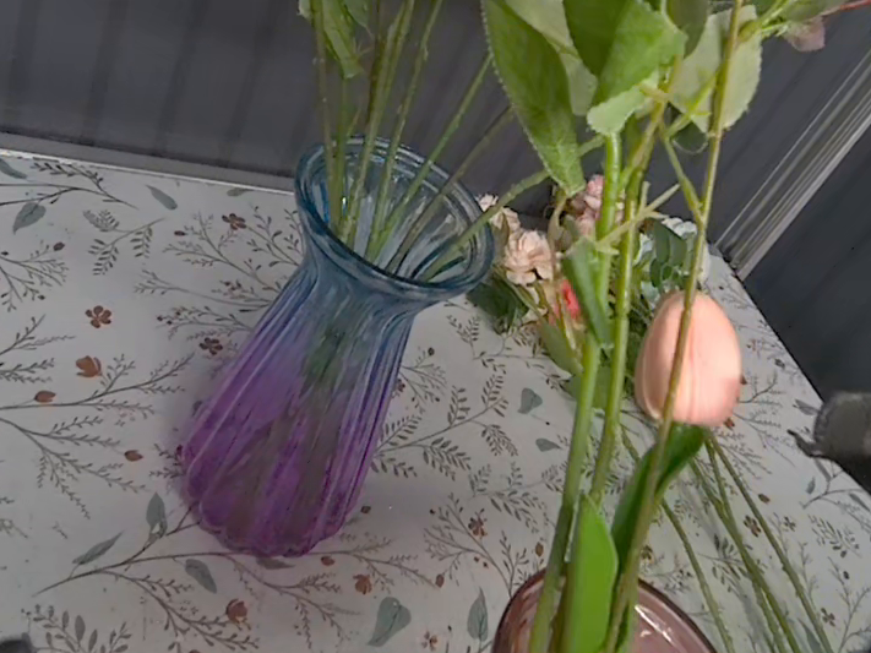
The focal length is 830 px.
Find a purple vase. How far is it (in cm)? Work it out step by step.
Position in the image: (289, 428)
Edge pixels: (256, 552), (418, 157)
Apparent size = sqrt((418 - 256)**2 + (552 - 157)**2) = 427 px
Physical size ~ 22.1 cm
Distance = focal length * physical size / apparent size = 830 * 22.1 / 427 = 43.0 cm
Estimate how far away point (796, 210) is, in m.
0.99
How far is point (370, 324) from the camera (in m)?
0.38
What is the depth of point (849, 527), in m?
0.73
